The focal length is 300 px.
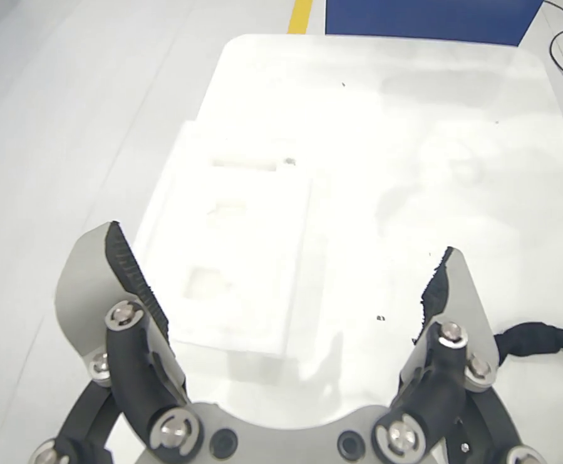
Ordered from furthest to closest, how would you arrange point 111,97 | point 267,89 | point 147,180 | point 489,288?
point 111,97
point 147,180
point 267,89
point 489,288

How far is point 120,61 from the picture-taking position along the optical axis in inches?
61.69

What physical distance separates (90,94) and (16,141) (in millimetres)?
410

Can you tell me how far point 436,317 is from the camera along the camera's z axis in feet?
0.29

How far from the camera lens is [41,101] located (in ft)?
4.89

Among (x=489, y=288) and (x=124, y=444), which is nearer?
(x=124, y=444)

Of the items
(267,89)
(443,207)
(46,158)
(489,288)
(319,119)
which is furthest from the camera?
(46,158)

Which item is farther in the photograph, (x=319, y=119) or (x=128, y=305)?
(x=319, y=119)

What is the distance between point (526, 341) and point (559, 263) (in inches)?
4.92

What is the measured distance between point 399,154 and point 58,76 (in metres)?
1.92

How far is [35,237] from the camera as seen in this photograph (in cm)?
114.1

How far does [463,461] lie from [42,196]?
1.54 meters

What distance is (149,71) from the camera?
59.25 inches

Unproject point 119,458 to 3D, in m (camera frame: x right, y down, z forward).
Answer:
(-0.165, 0.230, 0.293)

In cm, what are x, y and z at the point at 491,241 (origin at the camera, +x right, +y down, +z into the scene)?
(26.8, 1.2, 36.8)

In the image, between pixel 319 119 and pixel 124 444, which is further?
pixel 319 119

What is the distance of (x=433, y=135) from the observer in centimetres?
45.1

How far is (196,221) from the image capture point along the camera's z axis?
384 millimetres

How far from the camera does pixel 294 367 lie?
324 millimetres

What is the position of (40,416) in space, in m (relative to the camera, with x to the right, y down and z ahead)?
(-0.731, 0.558, 0.864)

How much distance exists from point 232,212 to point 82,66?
179.7 cm

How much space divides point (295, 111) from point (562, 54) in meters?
1.77

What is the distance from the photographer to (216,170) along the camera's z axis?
419 mm
